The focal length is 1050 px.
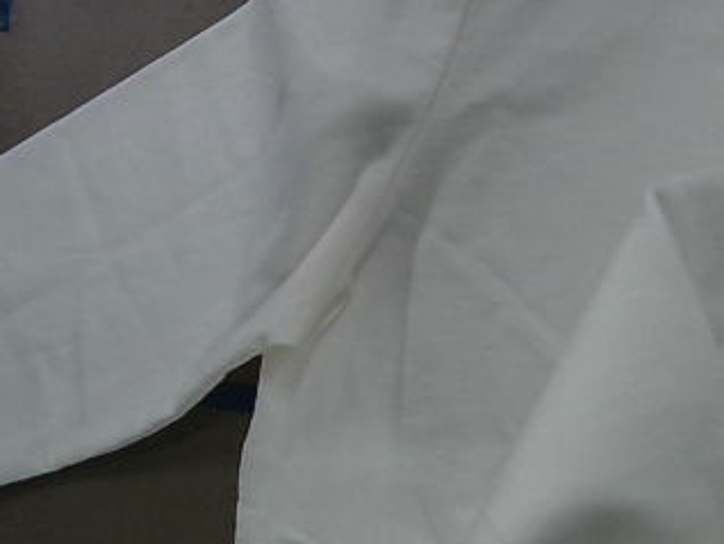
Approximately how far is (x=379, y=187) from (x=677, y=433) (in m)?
0.16

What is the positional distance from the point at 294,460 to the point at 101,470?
0.276 feet

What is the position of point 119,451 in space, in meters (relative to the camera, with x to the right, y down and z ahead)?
(-0.090, 0.067, 0.387)

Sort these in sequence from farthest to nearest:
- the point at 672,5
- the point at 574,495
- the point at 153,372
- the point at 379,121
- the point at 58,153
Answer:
the point at 58,153 > the point at 153,372 > the point at 379,121 > the point at 672,5 > the point at 574,495

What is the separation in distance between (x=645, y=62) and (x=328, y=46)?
0.338 feet

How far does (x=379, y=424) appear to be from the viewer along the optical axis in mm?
341

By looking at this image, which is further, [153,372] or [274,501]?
[153,372]

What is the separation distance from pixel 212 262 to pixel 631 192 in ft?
0.50

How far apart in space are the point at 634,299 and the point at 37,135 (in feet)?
0.94

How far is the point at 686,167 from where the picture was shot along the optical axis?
1.037ft

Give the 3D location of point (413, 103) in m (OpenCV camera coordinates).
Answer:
(0.017, -0.057, 0.357)

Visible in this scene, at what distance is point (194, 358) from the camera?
381 millimetres

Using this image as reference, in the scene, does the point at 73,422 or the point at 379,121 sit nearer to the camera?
the point at 379,121

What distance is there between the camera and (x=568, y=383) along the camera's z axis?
0.23 m

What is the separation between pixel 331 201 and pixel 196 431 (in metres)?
0.10

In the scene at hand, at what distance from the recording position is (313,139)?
1.164 ft

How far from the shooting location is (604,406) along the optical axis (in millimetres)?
222

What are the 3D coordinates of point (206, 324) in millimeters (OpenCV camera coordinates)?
(-57, 19, 383)

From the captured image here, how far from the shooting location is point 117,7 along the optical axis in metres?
0.44

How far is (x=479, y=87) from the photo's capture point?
0.35m

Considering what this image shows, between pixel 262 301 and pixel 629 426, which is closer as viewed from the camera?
pixel 629 426

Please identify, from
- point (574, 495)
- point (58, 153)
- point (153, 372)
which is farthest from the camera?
point (58, 153)

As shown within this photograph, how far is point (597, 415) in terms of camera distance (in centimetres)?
22.0
